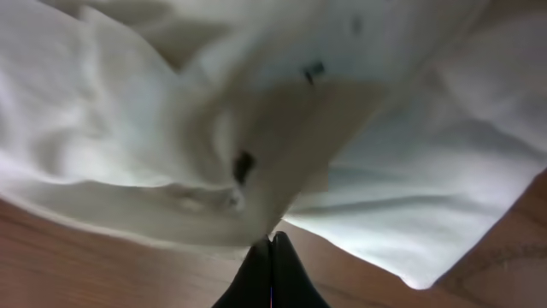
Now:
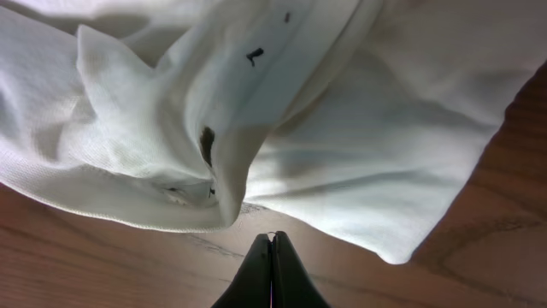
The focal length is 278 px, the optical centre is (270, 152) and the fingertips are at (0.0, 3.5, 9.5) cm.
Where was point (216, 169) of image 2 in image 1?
[250, 191]
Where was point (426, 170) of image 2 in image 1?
[465, 196]
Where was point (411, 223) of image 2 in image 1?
[441, 250]
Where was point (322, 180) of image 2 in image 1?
[352, 199]
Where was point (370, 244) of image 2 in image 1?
[394, 268]
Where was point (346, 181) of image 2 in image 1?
[380, 203]
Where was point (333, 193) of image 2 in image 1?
[361, 213]
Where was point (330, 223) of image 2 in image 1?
[353, 244]
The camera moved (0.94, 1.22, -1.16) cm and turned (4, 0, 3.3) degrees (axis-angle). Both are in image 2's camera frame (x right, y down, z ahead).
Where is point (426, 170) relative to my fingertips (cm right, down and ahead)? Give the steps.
Same point in image 1: (465, 196)
Lens distortion: small
Without the rotation = (465, 196) rotated by (-4, 0, -3.3) degrees = (470, 205)
Parallax in x = 470 - 426 = 44 px
Pixels from centre = 470 - 270 = 200 px
Depth = (focal length * move right - pixels from centre * move ahead) / parallax = (278 * 0.94 - 200 * (-1.16)) / 44 = (261.32 - (-232)) / 44 = 493.32 / 44 = 11.2 cm
Right of the camera = (x - centre x) * depth / focal length = (426 - 270) * 11.2 / 278 = 6.3 cm
Down from the camera = (y - centre y) * depth / focal length = (170 - 152) * 11.2 / 278 = 0.7 cm
From the fingertips = (right, down, depth) - fingertips = (6.3, 0.7, 11.2) - (0.0, 3.5, 9.5) = (6.3, -2.8, 1.7) cm
Is that point where the fingertips would close? no
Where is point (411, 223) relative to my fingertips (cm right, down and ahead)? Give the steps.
Same point in image 1: (441, 250)
Lens distortion: small
Without the rotation = (441, 250) rotated by (-4, 0, -3.3) degrees = (452, 262)
Parallax in x = 452 - 411 = 41 px
Pixels from centre = 452 - 270 = 182 px
Depth = (focal length * move right - pixels from centre * move ahead) / parallax = (278 * 0.94 - 182 * (-1.16)) / 41 = (261.32 - (-211.12)) / 41 = 472.44 / 41 = 11.5 cm
Right of the camera = (x - centre x) * depth / focal length = (411 - 270) * 11.5 / 278 = 5.8 cm
Down from the camera = (y - centre y) * depth / focal length = (223 - 152) * 11.5 / 278 = 2.9 cm
From the fingertips = (right, down, depth) - fingertips = (5.8, 2.9, 11.5) - (0.0, 3.5, 9.5) = (5.8, -0.6, 2.0) cm
Is that point where the fingertips would close? no
